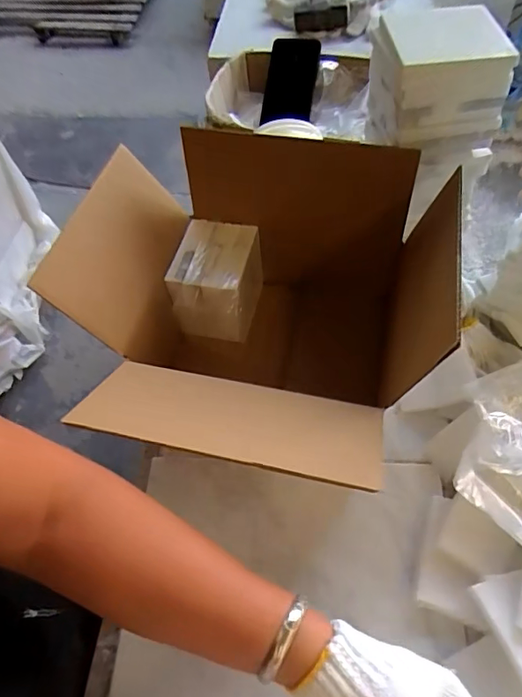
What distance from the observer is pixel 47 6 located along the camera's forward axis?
2.01m

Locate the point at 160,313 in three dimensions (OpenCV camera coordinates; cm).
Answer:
(-11.2, -3.9, 55.8)

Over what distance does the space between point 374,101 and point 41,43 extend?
219.6 cm

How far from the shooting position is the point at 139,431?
378 mm

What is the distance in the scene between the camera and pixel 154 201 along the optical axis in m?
0.56

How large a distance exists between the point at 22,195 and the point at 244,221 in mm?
1245

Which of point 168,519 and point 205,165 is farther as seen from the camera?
point 205,165

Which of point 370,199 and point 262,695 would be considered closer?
point 262,695

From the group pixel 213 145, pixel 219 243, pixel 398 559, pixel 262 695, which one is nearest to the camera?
pixel 262 695

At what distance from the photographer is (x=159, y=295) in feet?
1.78

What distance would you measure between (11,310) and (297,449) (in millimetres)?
1389

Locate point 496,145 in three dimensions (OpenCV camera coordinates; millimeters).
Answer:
(376, -324, 786)

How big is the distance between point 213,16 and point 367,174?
6.011ft

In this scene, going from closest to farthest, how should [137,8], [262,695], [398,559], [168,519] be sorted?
1. [168,519]
2. [262,695]
3. [398,559]
4. [137,8]

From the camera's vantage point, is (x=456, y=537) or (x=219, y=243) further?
(x=219, y=243)

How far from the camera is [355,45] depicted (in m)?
0.88

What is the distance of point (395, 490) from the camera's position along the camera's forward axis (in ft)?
1.66

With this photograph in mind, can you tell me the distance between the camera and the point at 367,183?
20.25 inches

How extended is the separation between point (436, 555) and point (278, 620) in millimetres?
205

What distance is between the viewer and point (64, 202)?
188.1cm

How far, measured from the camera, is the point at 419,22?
17.67 inches

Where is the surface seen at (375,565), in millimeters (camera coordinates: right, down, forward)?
(107, 203, 468)

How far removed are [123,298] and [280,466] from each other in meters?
0.24
